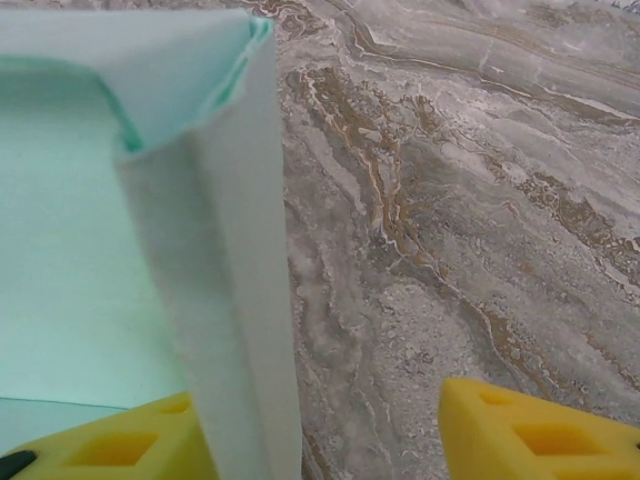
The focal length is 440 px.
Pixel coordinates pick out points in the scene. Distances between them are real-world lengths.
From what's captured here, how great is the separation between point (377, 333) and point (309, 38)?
8.45 inches

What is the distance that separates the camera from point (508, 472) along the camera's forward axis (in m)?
0.060

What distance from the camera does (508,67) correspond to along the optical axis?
12.19 inches

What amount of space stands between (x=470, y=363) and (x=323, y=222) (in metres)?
0.108

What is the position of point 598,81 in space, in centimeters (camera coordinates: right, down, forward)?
(20.4, -11.6, 30.9)

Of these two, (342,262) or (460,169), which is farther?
(460,169)

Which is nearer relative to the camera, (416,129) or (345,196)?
(345,196)

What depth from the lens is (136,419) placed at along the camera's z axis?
0.075 meters

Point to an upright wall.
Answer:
(228, 303)

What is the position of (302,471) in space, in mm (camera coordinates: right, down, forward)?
(-8, 103, 193)

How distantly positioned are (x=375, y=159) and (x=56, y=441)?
228mm

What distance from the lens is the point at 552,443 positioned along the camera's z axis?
2.82 inches

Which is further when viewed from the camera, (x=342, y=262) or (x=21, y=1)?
(x=21, y=1)

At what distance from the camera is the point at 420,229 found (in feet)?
0.815

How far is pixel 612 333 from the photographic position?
9.00 inches

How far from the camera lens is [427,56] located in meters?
0.309

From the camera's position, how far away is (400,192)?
25.8 centimetres

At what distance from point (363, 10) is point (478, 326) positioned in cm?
24.6
